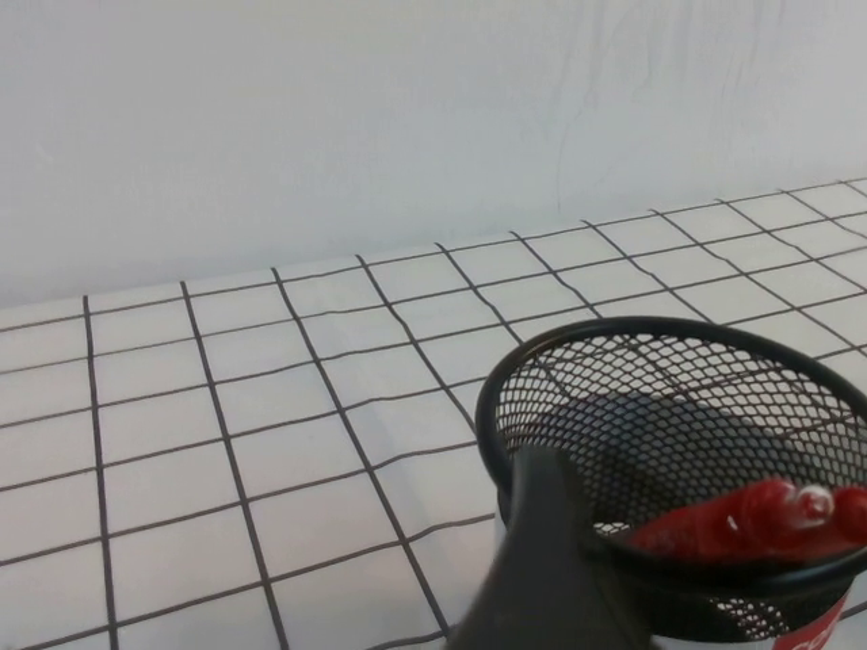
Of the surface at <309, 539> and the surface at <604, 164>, the surface at <604, 164> is higher.
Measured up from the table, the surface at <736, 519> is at 0.12 m.
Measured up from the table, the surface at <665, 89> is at 0.08 m.
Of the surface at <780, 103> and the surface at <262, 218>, the surface at <262, 218> is lower.
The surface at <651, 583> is 0.10 m above the table.
